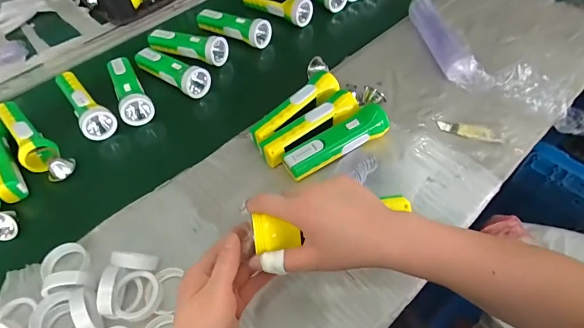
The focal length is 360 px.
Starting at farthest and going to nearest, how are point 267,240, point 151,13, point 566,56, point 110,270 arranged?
point 151,13
point 566,56
point 110,270
point 267,240

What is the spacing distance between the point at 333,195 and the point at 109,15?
733mm

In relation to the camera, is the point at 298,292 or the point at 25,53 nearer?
the point at 298,292

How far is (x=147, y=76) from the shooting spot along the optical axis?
68.0 centimetres

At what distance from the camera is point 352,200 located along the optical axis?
32.9cm

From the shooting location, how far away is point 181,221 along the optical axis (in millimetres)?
491

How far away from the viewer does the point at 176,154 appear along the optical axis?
2.223 ft

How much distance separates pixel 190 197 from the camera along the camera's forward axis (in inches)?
20.23

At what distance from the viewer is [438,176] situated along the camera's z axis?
0.51 meters

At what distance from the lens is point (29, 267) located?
1.540 ft

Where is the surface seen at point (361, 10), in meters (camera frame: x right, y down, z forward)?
(0.164, -0.360, 0.852)

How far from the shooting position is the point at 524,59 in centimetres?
60.6

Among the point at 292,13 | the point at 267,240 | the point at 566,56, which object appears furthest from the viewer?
the point at 292,13

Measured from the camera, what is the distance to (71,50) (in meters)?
0.77

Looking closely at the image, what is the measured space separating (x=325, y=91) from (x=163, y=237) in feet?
1.05

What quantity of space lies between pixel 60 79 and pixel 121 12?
22.6cm

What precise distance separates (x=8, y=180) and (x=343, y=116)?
1.633ft

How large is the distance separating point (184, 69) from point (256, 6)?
26.1 centimetres

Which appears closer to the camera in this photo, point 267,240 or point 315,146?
point 267,240

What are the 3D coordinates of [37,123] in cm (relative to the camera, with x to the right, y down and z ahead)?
(-44.3, -7.1, 63.3)

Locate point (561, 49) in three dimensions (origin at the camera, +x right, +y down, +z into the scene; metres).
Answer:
(0.453, -0.192, 0.611)

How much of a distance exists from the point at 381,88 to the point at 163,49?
43.3 cm

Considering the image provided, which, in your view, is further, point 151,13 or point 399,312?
point 151,13
